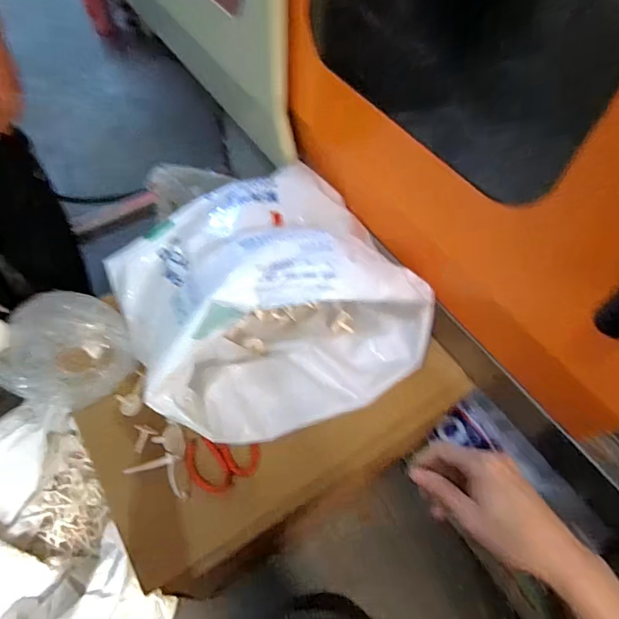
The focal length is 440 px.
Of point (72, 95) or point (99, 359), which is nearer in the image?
point (99, 359)

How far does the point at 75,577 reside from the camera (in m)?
1.051

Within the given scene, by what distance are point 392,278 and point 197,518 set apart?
417mm

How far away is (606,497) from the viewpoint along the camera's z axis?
0.606 metres

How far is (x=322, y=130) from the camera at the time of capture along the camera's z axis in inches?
29.02

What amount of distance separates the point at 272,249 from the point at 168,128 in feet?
7.873

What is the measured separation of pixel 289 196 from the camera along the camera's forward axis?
71.1 centimetres

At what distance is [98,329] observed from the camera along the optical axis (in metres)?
0.645

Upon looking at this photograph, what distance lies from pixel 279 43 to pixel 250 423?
54.8 cm

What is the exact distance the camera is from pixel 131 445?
630 millimetres

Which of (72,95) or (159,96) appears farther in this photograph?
(159,96)

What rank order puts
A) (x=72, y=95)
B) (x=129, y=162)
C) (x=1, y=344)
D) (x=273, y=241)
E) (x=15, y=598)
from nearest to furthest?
1. (x=1, y=344)
2. (x=273, y=241)
3. (x=15, y=598)
4. (x=72, y=95)
5. (x=129, y=162)

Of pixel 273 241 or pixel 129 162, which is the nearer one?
pixel 273 241

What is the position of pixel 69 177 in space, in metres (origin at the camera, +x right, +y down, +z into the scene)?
(-1.327, -0.732, 2.287)

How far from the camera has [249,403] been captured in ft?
2.123

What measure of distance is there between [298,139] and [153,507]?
63.1 cm

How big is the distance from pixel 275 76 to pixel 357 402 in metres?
0.524

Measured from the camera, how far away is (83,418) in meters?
0.635

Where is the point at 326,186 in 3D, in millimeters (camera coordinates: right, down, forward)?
(26, -218, 779)

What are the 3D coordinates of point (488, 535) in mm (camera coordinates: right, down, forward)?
(134, 170, 344)

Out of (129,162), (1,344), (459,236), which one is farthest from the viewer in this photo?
(129,162)

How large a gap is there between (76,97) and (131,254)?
2.148 metres

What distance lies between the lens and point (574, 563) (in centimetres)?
32.8
